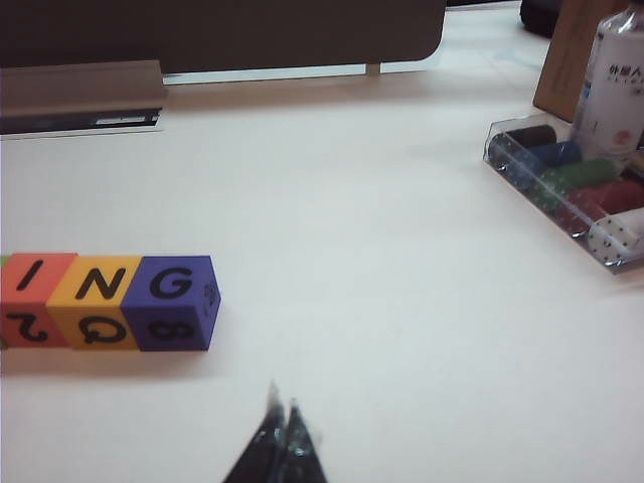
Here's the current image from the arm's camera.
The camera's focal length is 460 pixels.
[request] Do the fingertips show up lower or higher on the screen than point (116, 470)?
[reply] Higher.
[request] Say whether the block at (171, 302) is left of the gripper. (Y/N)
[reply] Y.
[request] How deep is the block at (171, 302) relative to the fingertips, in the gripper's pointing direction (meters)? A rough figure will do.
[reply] 0.18 meters.
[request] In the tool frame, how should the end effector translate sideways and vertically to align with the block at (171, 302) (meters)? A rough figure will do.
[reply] 0.10 meters left, then 0.12 meters down.
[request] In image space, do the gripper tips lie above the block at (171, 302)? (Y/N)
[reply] N.
